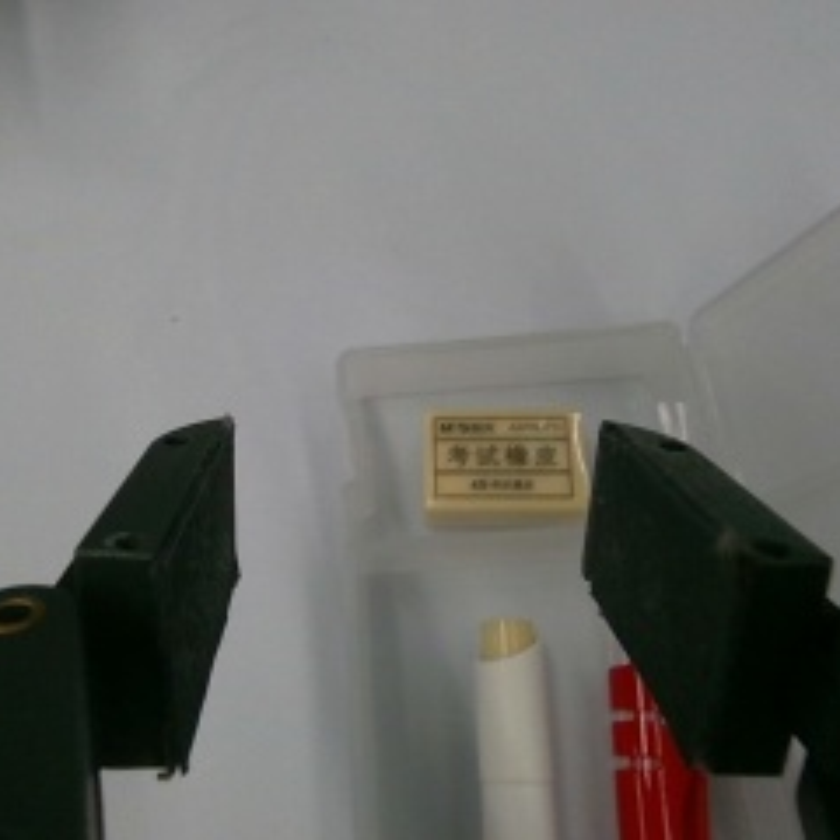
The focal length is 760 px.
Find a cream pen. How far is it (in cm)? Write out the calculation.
Pixel: (516, 796)
Edges: (476, 733), (546, 727)
Size in the image = sqrt((546 - 476)^2 + (733 - 727)^2) = 70 px
Actual size: about 1.2 cm
Distance = focal length * actual size / size in the image = 760 * 1.2 / 70 = 13.0 cm
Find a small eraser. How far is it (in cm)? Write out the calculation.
Pixel: (505, 463)
Edges: (507, 411), (507, 523)
Size in the image = 523 - 411 = 112 px
Actual size: about 2.3 cm
Distance = focal length * actual size / size in the image = 760 * 2.3 / 112 = 15.6 cm
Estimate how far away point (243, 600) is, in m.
0.161
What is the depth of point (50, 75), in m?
0.237
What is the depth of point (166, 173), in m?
0.214
